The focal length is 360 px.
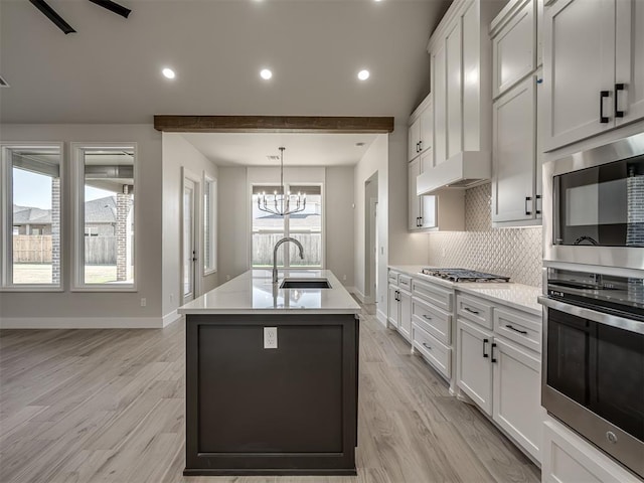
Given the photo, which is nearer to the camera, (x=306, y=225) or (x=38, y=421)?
(x=38, y=421)

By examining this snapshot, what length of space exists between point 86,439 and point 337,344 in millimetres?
1817

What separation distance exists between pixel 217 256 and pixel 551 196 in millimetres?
7427

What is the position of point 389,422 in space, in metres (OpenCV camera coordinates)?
(0.48, 1.28, 2.57)

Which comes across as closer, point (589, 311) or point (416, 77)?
point (589, 311)

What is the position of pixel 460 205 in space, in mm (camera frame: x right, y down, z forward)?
(1507, -389, 3945)

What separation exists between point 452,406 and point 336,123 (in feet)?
12.2

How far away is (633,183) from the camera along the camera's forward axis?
1215 millimetres

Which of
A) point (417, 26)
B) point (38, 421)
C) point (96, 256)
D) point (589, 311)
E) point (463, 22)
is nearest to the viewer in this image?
point (589, 311)

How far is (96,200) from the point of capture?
17.4ft

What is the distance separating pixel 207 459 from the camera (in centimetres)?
201

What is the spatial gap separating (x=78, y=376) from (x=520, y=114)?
4.30m

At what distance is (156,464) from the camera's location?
2100 millimetres

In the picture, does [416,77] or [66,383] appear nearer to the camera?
[66,383]

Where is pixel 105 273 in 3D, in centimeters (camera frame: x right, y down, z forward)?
(-315, 46, 526)

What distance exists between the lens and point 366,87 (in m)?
4.53

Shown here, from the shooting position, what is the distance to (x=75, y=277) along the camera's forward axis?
5156 mm

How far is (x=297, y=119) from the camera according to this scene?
496 centimetres

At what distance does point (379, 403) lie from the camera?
2869 mm

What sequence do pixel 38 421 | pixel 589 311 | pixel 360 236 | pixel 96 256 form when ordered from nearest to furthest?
pixel 589 311 < pixel 38 421 < pixel 96 256 < pixel 360 236

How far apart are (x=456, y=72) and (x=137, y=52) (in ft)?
11.5

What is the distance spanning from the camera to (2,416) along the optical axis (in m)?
2.68

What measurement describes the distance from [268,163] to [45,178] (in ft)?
13.0
